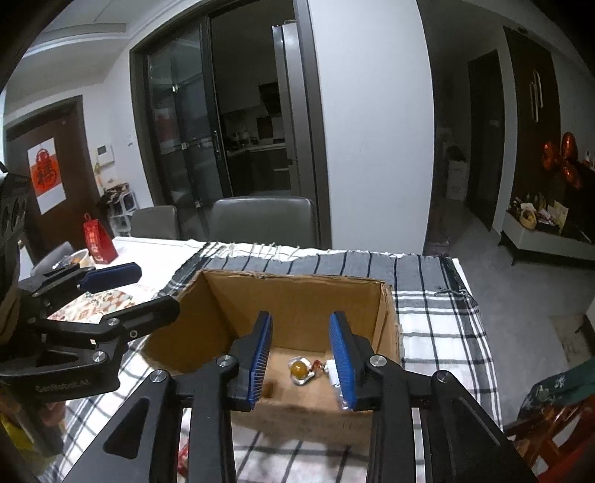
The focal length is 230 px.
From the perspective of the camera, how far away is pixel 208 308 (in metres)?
0.296

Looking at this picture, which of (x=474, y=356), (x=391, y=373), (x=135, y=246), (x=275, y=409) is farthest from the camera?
(x=135, y=246)

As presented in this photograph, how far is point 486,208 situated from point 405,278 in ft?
8.552

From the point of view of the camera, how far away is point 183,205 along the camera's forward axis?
1832mm

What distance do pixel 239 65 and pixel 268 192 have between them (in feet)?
7.413

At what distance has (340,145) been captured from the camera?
1.132 m

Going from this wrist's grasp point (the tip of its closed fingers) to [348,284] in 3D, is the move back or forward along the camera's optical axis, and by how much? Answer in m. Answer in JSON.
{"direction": "forward", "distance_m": 0.116}

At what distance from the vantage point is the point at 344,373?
0.273 feet

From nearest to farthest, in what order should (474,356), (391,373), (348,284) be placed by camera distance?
(391,373) → (348,284) → (474,356)

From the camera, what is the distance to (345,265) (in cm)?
52.9

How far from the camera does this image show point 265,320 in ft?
0.365

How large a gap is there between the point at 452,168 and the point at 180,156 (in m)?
3.262

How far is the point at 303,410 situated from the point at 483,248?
7.913 ft

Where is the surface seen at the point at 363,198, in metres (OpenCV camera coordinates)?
(0.363, -0.334, 1.262)

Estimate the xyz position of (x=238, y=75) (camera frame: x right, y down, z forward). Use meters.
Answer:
(-0.997, -2.863, 2.713)

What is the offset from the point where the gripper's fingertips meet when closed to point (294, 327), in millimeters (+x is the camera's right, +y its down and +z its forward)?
(-10, 61, 176)

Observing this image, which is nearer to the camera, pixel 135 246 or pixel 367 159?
pixel 135 246

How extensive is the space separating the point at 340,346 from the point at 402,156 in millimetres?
1239

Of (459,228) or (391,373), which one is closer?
(391,373)

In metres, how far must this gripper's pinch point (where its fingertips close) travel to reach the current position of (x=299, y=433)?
0.153

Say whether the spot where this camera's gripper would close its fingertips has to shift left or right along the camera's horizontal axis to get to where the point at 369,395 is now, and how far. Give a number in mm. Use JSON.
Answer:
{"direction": "right", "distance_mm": 23}

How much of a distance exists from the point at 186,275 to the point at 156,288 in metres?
0.095

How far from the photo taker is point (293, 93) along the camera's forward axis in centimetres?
119.3

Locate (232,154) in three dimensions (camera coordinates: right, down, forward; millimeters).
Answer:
(-1019, -1514, 3062)

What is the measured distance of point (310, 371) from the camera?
297 millimetres

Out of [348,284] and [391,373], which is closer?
[391,373]

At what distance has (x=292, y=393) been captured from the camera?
0.907 feet
